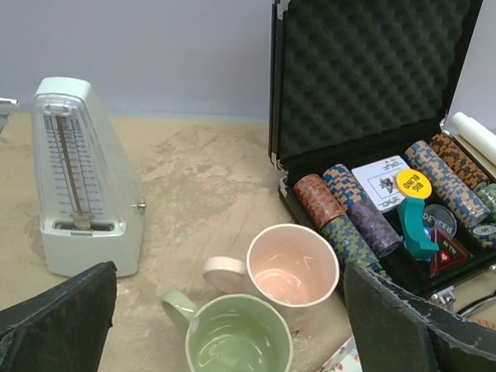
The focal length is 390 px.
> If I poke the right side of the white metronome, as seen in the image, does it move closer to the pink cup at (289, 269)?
no
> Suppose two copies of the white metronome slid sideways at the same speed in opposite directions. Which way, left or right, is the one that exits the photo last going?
right
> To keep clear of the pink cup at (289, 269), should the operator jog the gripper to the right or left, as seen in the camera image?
left
